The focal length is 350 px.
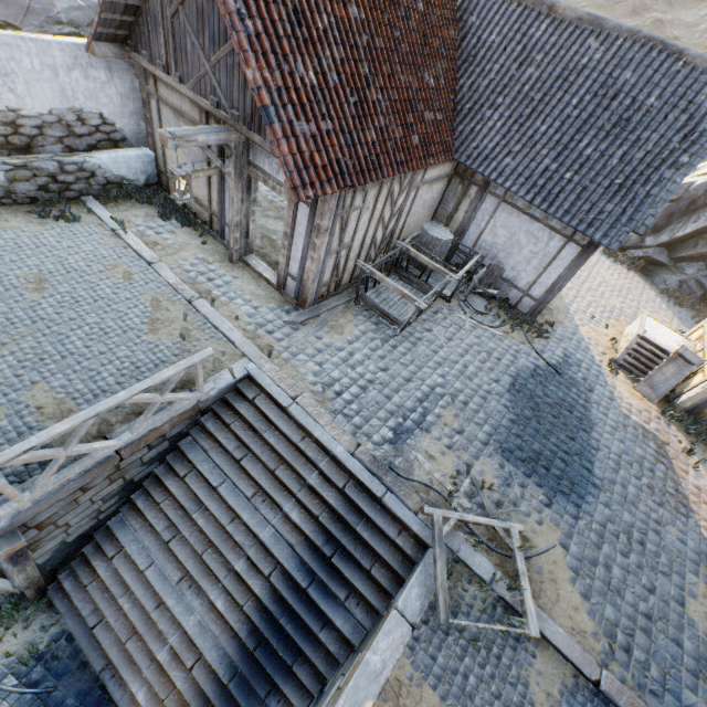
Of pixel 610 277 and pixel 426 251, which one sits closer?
pixel 426 251

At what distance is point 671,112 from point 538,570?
31.1ft

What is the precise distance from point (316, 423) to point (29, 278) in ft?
20.3

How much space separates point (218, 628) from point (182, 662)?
0.83 m

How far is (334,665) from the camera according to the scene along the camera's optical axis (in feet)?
17.9

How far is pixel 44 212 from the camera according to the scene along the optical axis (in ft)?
25.9

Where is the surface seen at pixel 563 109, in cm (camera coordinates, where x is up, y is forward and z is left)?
(556, 806, -480)

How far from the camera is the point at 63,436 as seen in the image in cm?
518

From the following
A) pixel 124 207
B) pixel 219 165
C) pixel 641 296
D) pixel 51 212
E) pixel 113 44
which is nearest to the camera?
pixel 219 165

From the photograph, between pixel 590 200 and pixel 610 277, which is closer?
pixel 590 200

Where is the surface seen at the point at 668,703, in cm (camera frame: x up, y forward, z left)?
(-498, 504, -450)

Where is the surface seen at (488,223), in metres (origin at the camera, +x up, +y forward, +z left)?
(3.61, 9.84, -3.77)

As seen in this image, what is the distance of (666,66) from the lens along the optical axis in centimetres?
741

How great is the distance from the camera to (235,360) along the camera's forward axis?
6.82m

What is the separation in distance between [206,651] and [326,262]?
7.19 metres

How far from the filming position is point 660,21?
147 ft

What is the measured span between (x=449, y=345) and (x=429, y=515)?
4.30 meters

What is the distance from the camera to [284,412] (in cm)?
656

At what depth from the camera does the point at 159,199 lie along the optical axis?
9.10 meters

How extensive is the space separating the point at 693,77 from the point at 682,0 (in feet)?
235

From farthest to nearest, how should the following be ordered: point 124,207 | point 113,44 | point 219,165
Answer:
point 124,207 → point 113,44 → point 219,165

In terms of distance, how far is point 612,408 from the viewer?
889 cm

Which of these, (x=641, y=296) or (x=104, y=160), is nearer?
(x=104, y=160)
